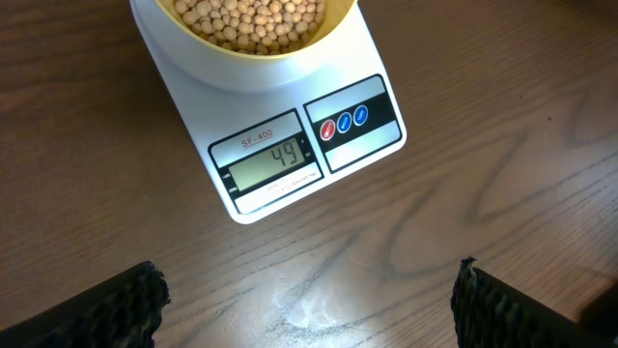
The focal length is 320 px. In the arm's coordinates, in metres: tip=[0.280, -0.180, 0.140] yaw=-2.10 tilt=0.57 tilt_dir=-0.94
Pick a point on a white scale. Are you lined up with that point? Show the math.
White scale: pixel (286, 138)
Where the gripper would land: (261, 230)
Error right in the image ≈ 0.014 m
Error up in the image ≈ 0.066 m
Image right, in the arm's axes = (cos(yaw), sin(yaw)) = (cos(-2.10), sin(-2.10)) = (-0.505, -0.863)
Image up, in the arm's axes = (-sin(yaw), cos(yaw)) = (0.863, -0.505)
Move = error right × image right + error up × image up = 0.014 × (-0.505, -0.863) + 0.066 × (0.863, -0.505) = (0.050, -0.045) m
New position = tip + move = (0.280, -0.180) + (0.050, -0.045) = (0.330, -0.225) m
Distance to move = √(0.050² + (-0.045)²) = 0.067 m
Lined up (within 0.02 m)? 0.067 ≥ 0.02, so no
